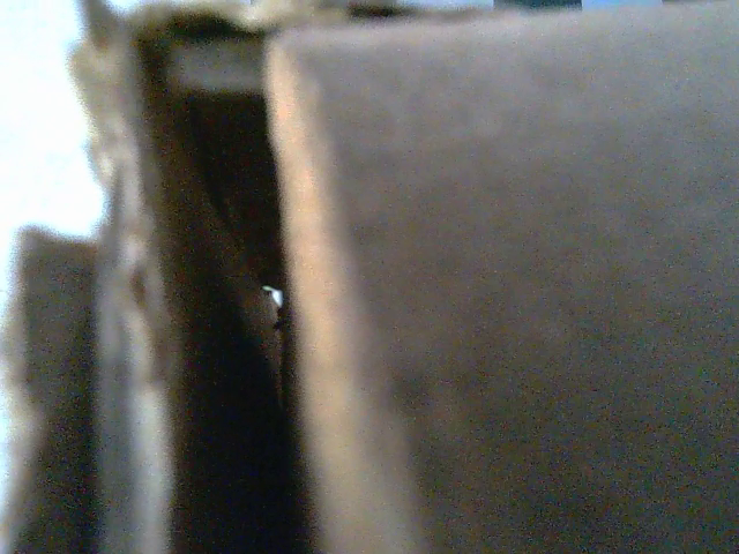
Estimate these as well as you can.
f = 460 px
**quick q: pixel (x=24, y=147) under 0.094 metres from the cam? Write 1 for yes and 0 for no.**
0

**please estimate depth for pixel (x=86, y=177)
In metres, please. Round it.**
Somewhere near 0.17 metres.

**What's the depth of pixel (x=47, y=27) in this frame in metres? Round it.**
0.19 metres from the camera.

